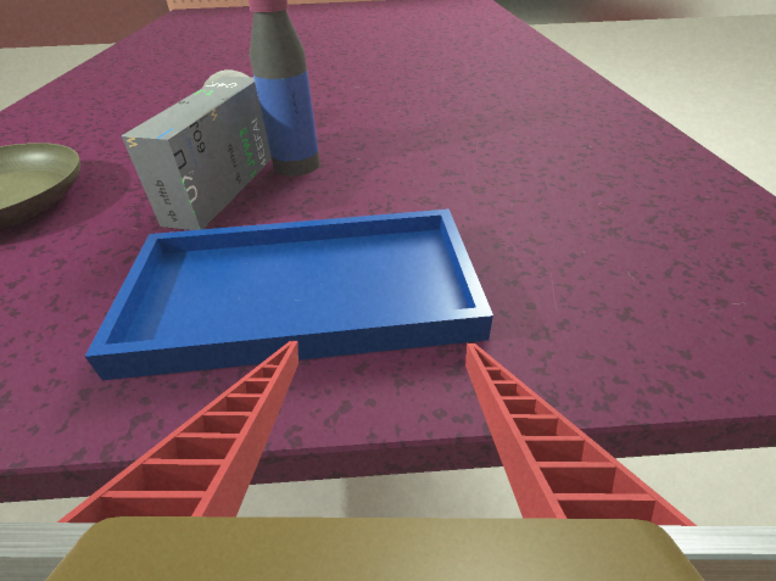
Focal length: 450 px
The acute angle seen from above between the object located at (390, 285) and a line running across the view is 6°.
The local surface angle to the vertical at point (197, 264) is 90°.
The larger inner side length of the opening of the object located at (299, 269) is 20 centimetres.
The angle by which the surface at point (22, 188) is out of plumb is 90°.
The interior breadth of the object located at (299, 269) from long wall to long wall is 10 centimetres.
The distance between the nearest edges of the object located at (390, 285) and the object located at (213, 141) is 3 centimetres.
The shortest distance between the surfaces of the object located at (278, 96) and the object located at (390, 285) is 12 centimetres.
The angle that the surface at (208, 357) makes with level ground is 90°.
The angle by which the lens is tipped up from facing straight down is 49°.
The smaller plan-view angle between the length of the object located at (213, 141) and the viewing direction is 15°.
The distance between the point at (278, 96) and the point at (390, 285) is 21 centimetres.
